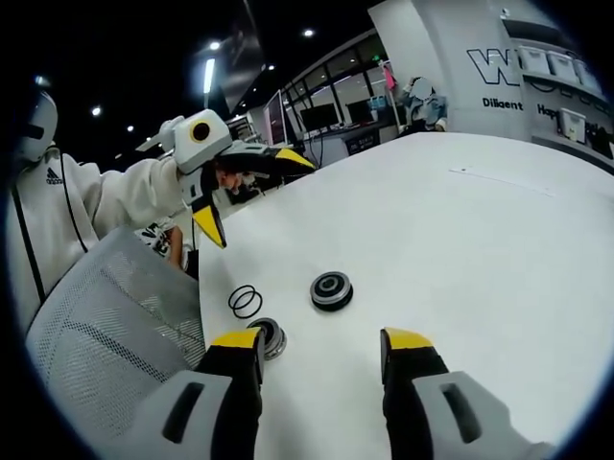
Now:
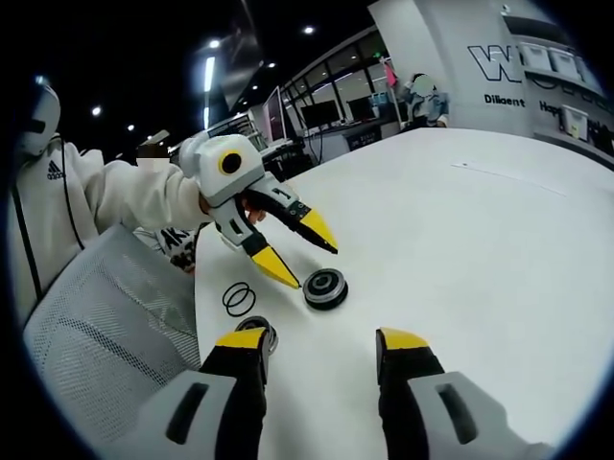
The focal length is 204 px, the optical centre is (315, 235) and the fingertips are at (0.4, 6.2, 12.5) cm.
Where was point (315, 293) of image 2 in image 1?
[321, 295]
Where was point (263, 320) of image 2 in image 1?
[272, 322]
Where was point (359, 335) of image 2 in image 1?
[362, 337]
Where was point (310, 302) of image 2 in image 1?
[317, 303]
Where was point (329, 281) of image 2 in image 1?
[335, 283]
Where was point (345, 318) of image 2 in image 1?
[351, 319]
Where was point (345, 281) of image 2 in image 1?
[351, 283]
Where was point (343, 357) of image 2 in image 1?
[347, 359]
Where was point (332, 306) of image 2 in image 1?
[338, 308]
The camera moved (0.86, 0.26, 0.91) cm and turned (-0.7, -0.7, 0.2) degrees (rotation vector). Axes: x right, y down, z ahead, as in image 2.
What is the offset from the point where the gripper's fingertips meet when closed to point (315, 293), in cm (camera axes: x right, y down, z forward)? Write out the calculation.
In image 1: (321, 295)
Lens distortion: small
Corrected for the turn = (321, 295) rotated by (0.7, 0.7, -0.2) degrees = (324, 292)
Shift in x = 324 - 315 = 9 px, too small to triangulate
Depth by eye ≈ 18.4 cm
Right of the camera ≈ -0.1 cm
Down from the camera ≈ 5.4 cm
Offset = (right, down, depth) - fingertips = (-0.1, 5.4, 18.4) - (0.4, 6.2, 12.5) = (-0.5, -0.8, 5.9) cm
Between the fingers? no
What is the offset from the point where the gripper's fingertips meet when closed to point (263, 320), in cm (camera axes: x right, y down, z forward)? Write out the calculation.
In image 1: (272, 322)
Lens distortion: too large to triangulate
Depth by eye ≈ 17.5 cm
Right of the camera ≈ -4.9 cm
Down from the camera ≈ 8.0 cm
Offset = (right, down, depth) - fingertips = (-4.9, 8.0, 17.5) - (0.4, 6.2, 12.5) = (-5.3, 1.8, 5.0) cm
Between the fingers? no
